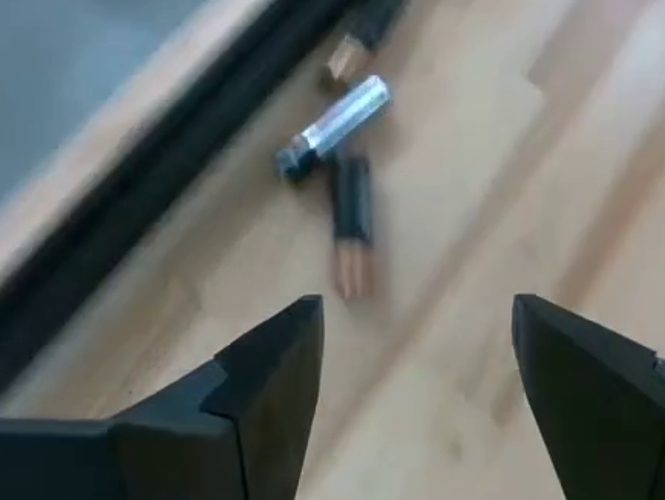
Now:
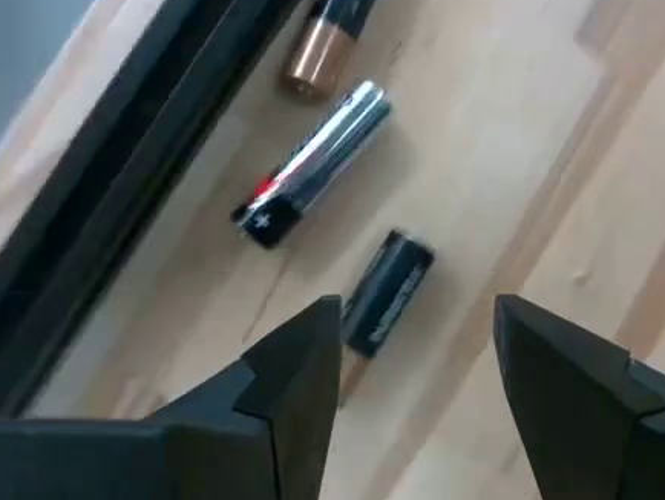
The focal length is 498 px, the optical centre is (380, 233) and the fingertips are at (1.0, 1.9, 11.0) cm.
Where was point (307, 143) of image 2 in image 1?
[332, 112]
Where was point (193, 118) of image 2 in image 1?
[256, 86]
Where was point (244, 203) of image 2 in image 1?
[283, 144]
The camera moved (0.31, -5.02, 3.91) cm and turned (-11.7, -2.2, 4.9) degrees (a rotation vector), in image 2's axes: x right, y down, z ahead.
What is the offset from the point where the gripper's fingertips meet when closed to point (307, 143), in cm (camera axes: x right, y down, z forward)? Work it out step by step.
In image 1: (332, 112)
Lens distortion: small
With the camera's turn undone = (332, 112) rotated by (11.7, 2.2, -4.9) degrees = (333, 2)
Shift in y = 2 − 143 = -141 px
Pixels from centre = 2 − 233 = -231 px
Depth = (focal length × move down − pixels from centre × move ahead) / shift = (498 × (-5.02) − (-231) × 3.91) / (-141) = (-2499.96 − (-903.21)) / (-141) = -1596.75 / (-141) = 11.3 cm
Right of the camera = (x − centre x) × depth / focal length = (307 − 380) × 11.3 / 498 = -1.7 cm
Down from the camera = (y − centre y) × depth / focal length = (143 − 233) × 11.3 / 498 = -2.0 cm
From the fingertips = (right, down, depth) − fingertips = (-1.7, -2.0, 11.3) − (1.0, 1.9, 11.0) = (-2.7, -3.9, 0.3) cm
Would closing now pinch that exact spot? no
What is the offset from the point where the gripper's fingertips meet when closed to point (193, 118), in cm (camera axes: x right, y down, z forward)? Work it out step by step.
In image 1: (256, 86)
Lens distortion: small
With the camera's turn undone = (256, 86) rotated by (11.7, 2.2, -4.9) degrees = (249, -19)
Shift in y = -19 − 118 = -137 px
Pixels from centre = -19 − 233 = -252 px
Depth = (focal length × move down − pixels from centre × move ahead) / shift = (498 × (-5.02) − (-252) × 3.91) / (-137) = (-2499.96 − (-985.32)) / (-137) = -1514.64 / (-137) = 11.1 cm
Right of the camera = (x − centre x) × depth / focal length = (193 − 380) × 11.1 / 498 = -4.2 cm
Down from the camera = (y − centre y) × depth / focal length = (118 − 233) × 11.1 / 498 = -2.6 cm
From the fingertips = (right, down, depth) − fingertips = (-4.2, -2.6, 11.1) − (1.0, 1.9, 11.0) = (-5.2, -4.5, 0.1) cm
Would closing now pinch that exact spot? no
